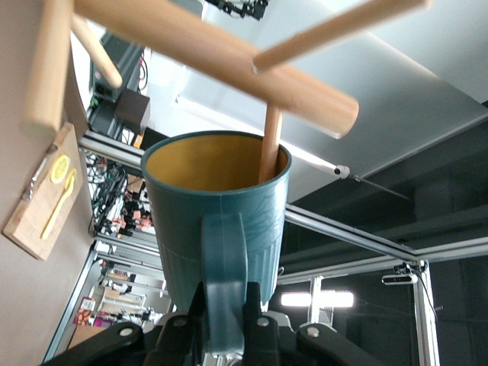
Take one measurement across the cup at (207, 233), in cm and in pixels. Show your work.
Real span ≈ 6.6 cm
Endpoints: (159, 244), (283, 218)
Apparent span = √((283 - 159)² + (244 - 218)²) = 127 px
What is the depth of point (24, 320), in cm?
86.1
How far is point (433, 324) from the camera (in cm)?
96.5
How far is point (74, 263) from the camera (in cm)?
139.6
